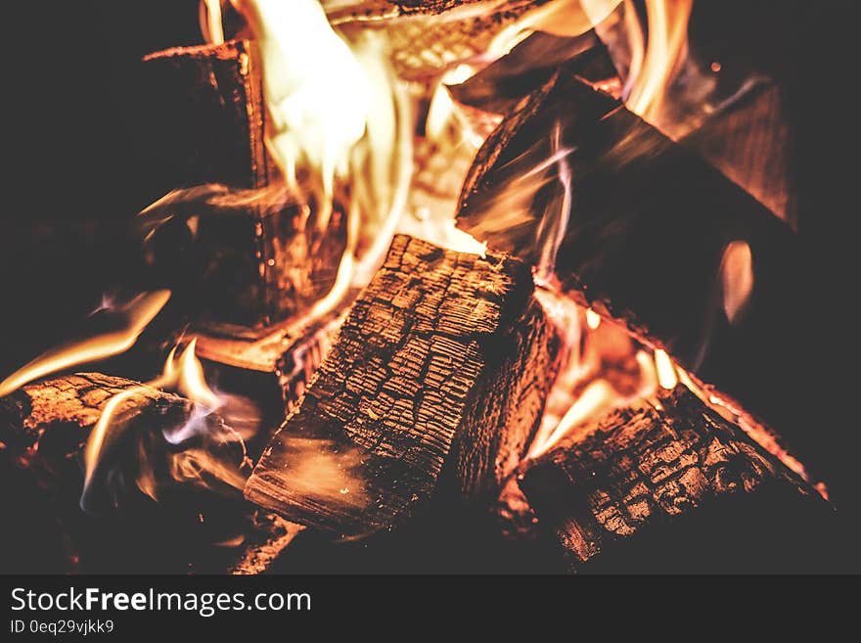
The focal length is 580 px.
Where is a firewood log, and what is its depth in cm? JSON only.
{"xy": [646, 242], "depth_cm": 30.1}
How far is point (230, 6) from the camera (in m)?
0.349
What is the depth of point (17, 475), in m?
0.270
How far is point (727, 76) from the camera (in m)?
0.340
